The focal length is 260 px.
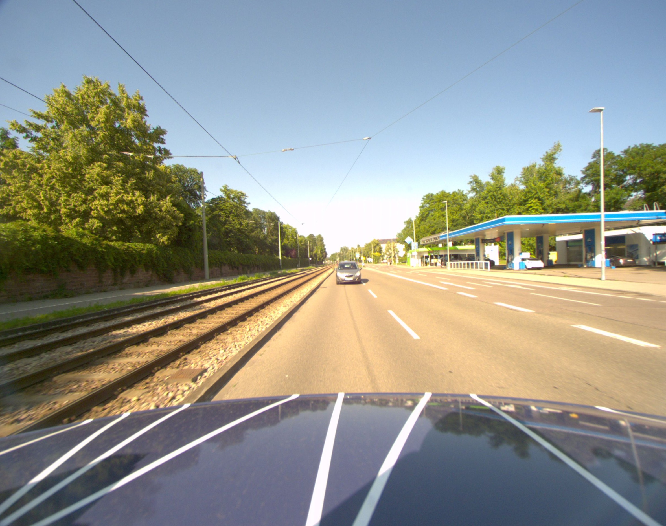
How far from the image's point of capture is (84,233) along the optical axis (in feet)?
48.0

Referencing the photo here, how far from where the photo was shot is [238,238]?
39893 millimetres

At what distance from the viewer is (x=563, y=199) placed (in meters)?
50.7

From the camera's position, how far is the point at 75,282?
45.4 feet

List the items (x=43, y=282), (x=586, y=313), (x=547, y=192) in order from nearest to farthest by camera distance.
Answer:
(x=586, y=313), (x=43, y=282), (x=547, y=192)

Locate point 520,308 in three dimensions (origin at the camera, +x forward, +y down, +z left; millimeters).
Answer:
(8076, 1485, -6080)

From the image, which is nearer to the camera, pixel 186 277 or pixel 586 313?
pixel 586 313

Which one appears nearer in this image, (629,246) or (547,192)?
(629,246)

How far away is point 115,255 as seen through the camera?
51.7ft

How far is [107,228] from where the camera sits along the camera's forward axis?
68.9 ft

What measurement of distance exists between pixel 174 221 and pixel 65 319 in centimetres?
1405

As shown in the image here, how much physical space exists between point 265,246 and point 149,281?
41.9 metres

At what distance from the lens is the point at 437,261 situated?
5071 cm

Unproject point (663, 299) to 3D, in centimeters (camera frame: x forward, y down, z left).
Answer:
(994, 150, -1344)

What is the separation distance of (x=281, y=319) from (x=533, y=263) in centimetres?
3174

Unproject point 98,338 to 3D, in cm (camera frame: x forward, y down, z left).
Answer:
(651, 185, 574)

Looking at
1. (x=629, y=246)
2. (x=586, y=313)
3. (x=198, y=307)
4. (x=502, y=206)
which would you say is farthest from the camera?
(x=502, y=206)

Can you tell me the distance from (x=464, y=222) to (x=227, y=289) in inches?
2731

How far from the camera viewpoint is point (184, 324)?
24.2 ft

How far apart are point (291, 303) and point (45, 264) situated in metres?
11.7

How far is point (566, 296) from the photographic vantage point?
426 inches

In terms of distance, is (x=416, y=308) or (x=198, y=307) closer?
(x=416, y=308)

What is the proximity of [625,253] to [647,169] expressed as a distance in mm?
15362
